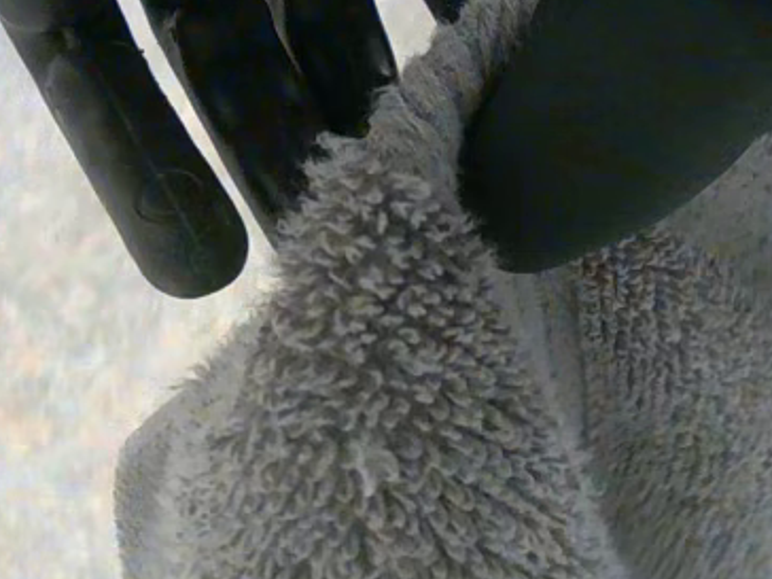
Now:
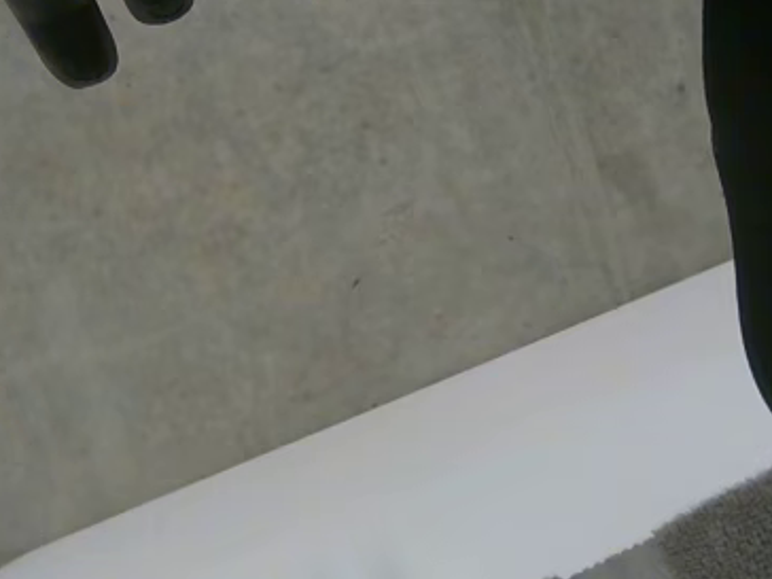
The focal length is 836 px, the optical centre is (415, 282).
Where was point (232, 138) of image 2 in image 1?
[17, 296]
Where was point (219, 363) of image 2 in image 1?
[45, 519]
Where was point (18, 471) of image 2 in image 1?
out of view
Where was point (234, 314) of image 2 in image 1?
[52, 468]
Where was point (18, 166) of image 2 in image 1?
out of view
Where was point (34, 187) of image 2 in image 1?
out of view
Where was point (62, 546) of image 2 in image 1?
out of view
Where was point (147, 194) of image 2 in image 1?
out of view
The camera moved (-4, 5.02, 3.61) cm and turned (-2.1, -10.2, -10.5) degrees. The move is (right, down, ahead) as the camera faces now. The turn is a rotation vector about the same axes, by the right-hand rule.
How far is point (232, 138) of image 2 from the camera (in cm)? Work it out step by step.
Same point in image 1: (17, 296)
Lens distortion: small
Corrected for the turn = (17, 296) rotated by (2.1, 10.2, 10.5) degrees = (192, 210)
Disparity in y = 210 - 138 = 72 px
Pixels from centre = 210 - 282 = -72 px
Depth = (focal length * move down - pixels from centre * move ahead) / disparity = (836 * 5.02 - (-72) * 3.61) / 72 = (4196.72 - (-259.92)) / 72 = 4456.64 / 72 = 61.9 cm
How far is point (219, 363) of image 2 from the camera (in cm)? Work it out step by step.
Same point in image 1: (45, 519)
Lens distortion: small
Corrected for the turn = (45, 519) rotated by (2.1, 10.2, 10.5) degrees = (182, 420)
Disparity in y = 420 - 363 = 57 px
Pixels from centre = 420 - 282 = 138 px
Depth = (focal length * move down - pixels from centre * move ahead) / disparity = (836 * 5.02 - 138 * 3.61) / 57 = (4196.72 - 498.18) / 57 = 3698.54 / 57 = 64.9 cm
